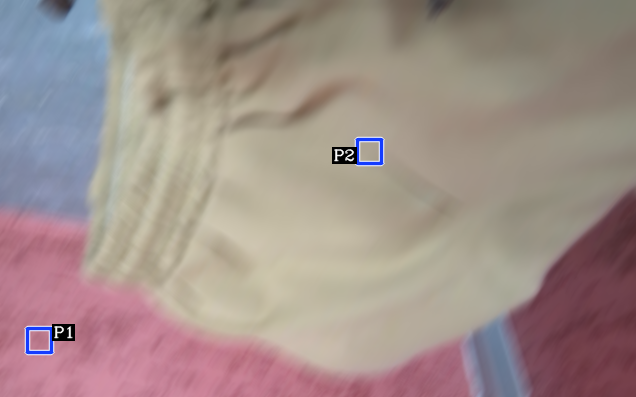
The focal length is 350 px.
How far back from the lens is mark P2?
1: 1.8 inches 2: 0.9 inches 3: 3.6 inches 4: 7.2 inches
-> 4: 7.2 inches
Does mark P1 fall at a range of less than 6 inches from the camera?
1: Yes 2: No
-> 2: No
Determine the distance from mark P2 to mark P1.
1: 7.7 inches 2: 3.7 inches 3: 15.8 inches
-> 3: 15.8 inches
